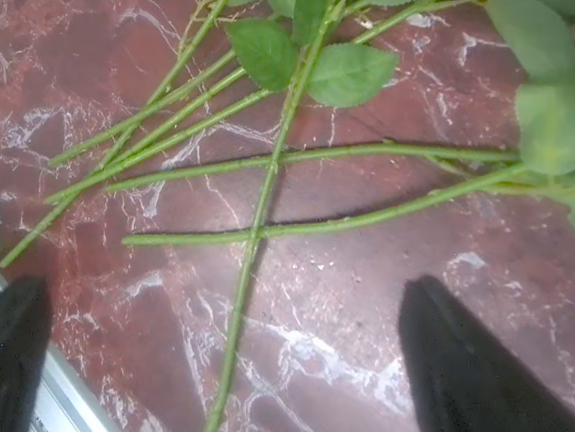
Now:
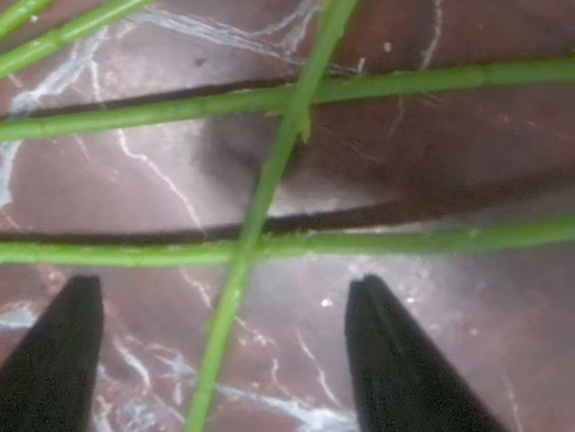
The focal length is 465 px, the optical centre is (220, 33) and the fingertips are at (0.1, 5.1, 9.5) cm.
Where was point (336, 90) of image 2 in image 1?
[290, 156]
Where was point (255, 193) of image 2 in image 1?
[259, 204]
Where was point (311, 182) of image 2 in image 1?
[286, 202]
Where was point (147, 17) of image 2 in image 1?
[220, 126]
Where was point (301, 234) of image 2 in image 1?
[281, 226]
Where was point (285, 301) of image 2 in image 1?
[274, 265]
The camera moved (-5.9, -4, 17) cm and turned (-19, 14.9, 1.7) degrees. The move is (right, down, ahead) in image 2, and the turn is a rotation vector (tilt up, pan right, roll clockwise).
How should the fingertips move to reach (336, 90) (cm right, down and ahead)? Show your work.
In image 1: (290, 156)
Lens distortion: small
Corrected for the turn = (290, 156) rotated by (19, -14.9, -1.7) degrees = (168, -2)
Shift in x = 168 - 336 = -168 px
Pixels from centre = 168 - 220 = -52 px
Depth = (focal length × move right - pixels from centre × move ahead) / shift = (465 × (-5.9) - (-52) × 17) / (-168) = (-2743.5 - (-884)) / (-168) = -1859.5 / (-168) = 11.1 cm
Right of the camera = (x - centre x) × depth / focal length = (336 - 220) × 11.1 / 465 = 2.8 cm
Down from the camera = (y - centre y) × depth / focal length = (90 - 33) × 11.1 / 465 = 1.4 cm
Offset = (right, down, depth) - fingertips = (2.8, 1.4, 11.1) - (0.1, 5.1, 9.5) = (2.7, -3.7, 1.6) cm
If I closed now, would that point be between the fingertips? no
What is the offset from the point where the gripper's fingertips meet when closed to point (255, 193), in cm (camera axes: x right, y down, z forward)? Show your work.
In image 1: (259, 204)
Lens distortion: small, but non-square pixels can throw off triangulation
Depth ≈ 13.0 cm
Right of the camera ≈ 1.0 cm
Down from the camera ≈ 4.2 cm
Offset = (right, down, depth) - fingertips = (1.0, 4.2, 13.0) - (0.1, 5.1, 9.5) = (0.9, -0.9, 3.5) cm
If I closed now, would that point be between the fingertips? no
